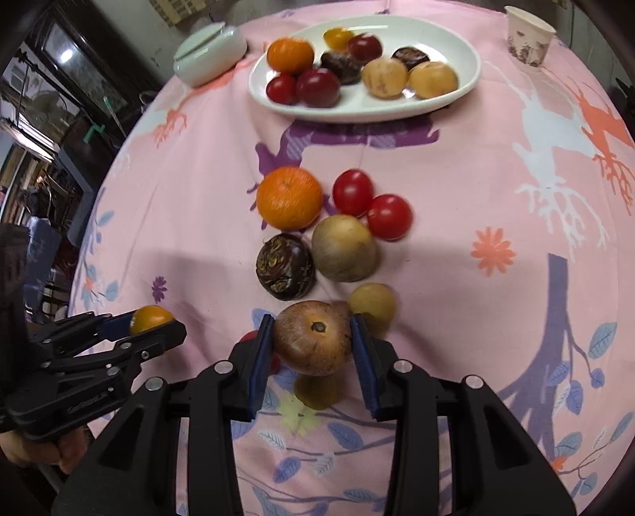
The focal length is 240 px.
Q: Would you say the brown round fruit at pixel (x=313, y=337) is behind the spot at pixel (x=357, y=101), depth-wise, from the camera's view?
A: No
Q: Depth of the spot at pixel (x=433, y=252) from the viewer, in centimeters?
A: 14.5 cm.
Q: camera to the spot at pixel (x=364, y=406) distance pls
Report lengths in centimeters.
A: The depth is 13.2 cm.
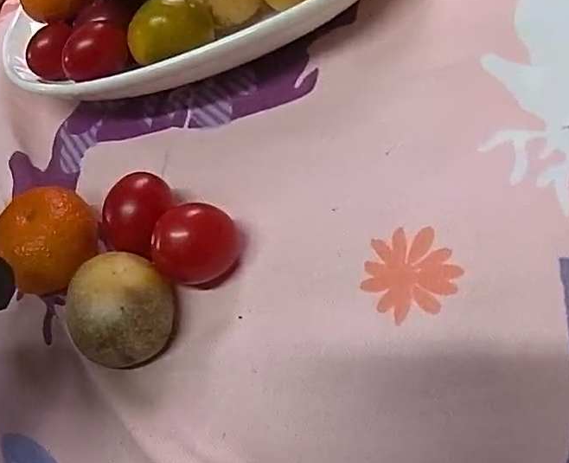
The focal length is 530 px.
Q: Would you say the spot at pixel (x=59, y=420) is behind the spot at pixel (x=0, y=87), depth-wise, from the camera's view?
A: No
Q: Depth of the mandarin at pixel (x=46, y=239) from the viewer, in centimeters?
A: 19.0 cm.
Q: camera to the spot at pixel (x=411, y=313) distance pls
Report lengths in centimeters.
A: The depth is 16.5 cm.
